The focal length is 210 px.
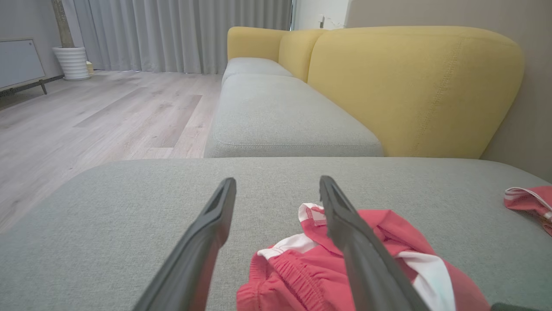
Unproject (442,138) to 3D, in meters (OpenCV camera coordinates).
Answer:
(0.496, -0.049, 0.620)

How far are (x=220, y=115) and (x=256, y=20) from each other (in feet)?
10.507

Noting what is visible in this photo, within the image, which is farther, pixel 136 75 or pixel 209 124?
pixel 136 75

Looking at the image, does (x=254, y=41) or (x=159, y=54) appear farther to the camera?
(x=159, y=54)

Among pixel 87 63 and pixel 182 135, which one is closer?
pixel 182 135

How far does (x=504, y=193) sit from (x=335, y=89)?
860 millimetres

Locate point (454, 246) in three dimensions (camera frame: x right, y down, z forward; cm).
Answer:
(23.2, 11.8, 26.1)

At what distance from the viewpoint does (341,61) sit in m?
1.074

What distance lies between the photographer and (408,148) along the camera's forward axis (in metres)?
0.663

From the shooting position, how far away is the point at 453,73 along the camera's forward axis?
54.5cm

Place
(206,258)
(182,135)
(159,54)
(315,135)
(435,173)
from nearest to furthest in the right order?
(206,258) → (435,173) → (315,135) → (182,135) → (159,54)

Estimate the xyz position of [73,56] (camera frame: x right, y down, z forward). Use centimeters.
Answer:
(-242.4, -118.6, 246.7)

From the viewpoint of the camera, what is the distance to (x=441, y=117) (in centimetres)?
59.1

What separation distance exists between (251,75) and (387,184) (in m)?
1.215

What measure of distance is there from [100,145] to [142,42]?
2761 millimetres

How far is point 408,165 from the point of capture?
46.2 centimetres

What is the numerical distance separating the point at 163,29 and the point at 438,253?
3.979 m

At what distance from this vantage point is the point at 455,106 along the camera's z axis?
1.879 ft

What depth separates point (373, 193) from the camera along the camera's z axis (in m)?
0.348

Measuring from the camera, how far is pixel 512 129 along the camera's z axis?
0.622 meters

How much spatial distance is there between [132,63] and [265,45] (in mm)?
2208

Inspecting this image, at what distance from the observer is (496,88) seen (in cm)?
56.1

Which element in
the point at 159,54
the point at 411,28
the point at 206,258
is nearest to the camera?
the point at 206,258
